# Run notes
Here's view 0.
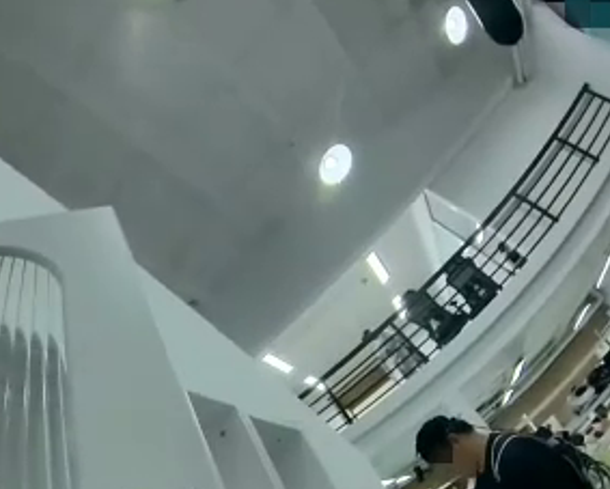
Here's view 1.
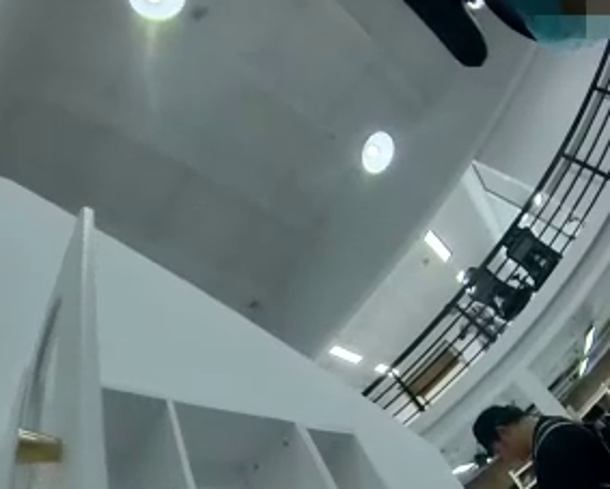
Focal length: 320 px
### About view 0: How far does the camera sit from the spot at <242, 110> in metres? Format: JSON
{"answer_m": 4.4}

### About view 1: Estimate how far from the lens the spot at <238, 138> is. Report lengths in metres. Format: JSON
{"answer_m": 4.5}

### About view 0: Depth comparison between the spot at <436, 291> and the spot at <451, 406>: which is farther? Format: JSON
{"answer": "spot at <436, 291>"}

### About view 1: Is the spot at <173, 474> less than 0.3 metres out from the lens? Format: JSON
{"answer": false}

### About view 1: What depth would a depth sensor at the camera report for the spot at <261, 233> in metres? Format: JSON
{"answer_m": 5.3}

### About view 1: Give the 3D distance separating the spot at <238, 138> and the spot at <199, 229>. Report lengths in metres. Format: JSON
{"answer_m": 1.4}

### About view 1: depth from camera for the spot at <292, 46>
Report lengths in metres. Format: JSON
{"answer_m": 4.4}

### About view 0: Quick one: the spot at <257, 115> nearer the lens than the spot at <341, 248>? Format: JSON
{"answer": true}

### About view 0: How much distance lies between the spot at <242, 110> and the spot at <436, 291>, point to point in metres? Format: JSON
{"answer_m": 3.7}

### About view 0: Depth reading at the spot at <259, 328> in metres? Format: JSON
{"answer_m": 6.0}

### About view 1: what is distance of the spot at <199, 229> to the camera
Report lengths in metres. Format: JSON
{"answer_m": 4.7}

